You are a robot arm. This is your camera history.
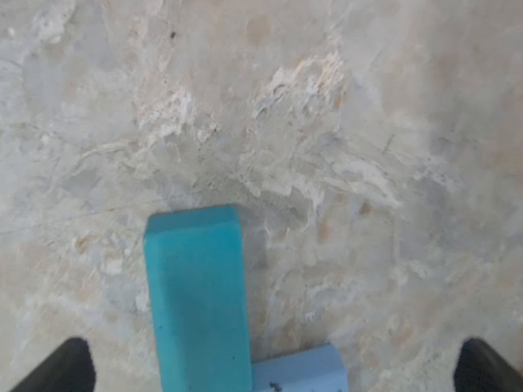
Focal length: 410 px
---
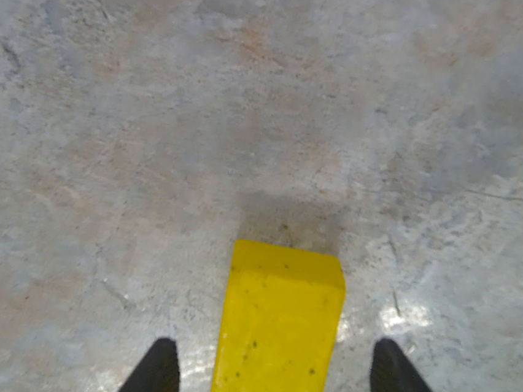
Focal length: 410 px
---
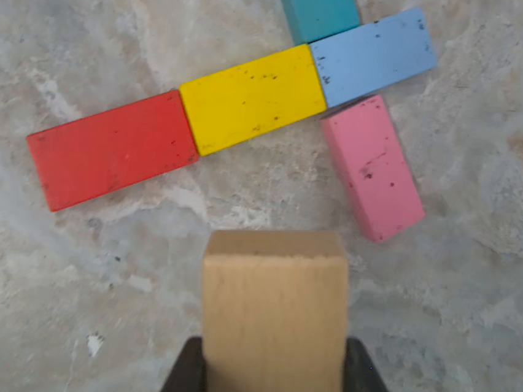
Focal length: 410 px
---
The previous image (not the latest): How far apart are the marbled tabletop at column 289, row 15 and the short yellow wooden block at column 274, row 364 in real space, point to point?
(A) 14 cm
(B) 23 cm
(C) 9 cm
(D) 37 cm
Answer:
C
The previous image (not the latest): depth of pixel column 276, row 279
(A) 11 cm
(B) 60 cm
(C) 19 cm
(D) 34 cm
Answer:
A
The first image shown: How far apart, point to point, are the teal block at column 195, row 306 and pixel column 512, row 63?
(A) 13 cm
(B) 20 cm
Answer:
A
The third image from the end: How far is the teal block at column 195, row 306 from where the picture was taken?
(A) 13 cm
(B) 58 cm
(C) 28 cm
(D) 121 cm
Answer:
A
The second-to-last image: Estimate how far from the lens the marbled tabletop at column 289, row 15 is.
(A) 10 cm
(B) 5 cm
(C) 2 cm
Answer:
A
